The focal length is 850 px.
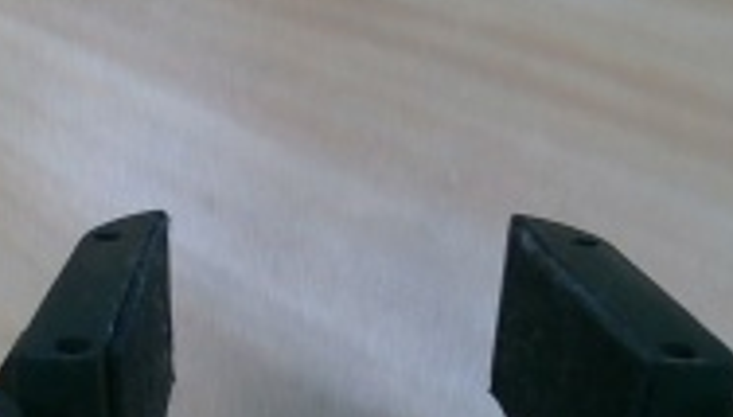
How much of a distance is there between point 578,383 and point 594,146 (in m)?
0.08

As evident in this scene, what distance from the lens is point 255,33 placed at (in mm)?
160

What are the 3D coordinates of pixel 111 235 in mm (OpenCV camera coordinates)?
(-29, 3, 94)

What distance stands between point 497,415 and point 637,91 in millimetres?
69

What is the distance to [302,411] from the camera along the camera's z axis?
4.91 inches

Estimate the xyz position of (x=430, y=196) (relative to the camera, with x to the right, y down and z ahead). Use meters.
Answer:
(0.010, -0.002, 0.146)

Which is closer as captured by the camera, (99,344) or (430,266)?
(99,344)

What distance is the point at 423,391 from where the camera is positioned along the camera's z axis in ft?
0.42

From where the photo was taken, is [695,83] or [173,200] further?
[695,83]

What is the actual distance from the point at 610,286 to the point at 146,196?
82 mm

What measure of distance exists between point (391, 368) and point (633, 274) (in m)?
0.05

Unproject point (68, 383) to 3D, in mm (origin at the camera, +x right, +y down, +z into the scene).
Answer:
(-25, 15, 68)

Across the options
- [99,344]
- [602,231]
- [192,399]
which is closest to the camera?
[99,344]

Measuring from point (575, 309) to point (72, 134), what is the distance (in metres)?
0.10

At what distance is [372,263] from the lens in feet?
0.46

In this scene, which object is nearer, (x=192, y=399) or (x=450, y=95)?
(x=192, y=399)

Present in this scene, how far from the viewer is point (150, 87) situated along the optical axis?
0.15 meters

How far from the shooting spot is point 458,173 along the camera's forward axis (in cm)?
14.9

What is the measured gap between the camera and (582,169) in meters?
0.15

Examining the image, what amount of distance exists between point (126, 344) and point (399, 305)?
6.6cm

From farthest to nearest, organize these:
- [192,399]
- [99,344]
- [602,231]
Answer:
1. [602,231]
2. [192,399]
3. [99,344]

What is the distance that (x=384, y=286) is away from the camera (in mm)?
137

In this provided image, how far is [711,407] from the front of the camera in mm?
74
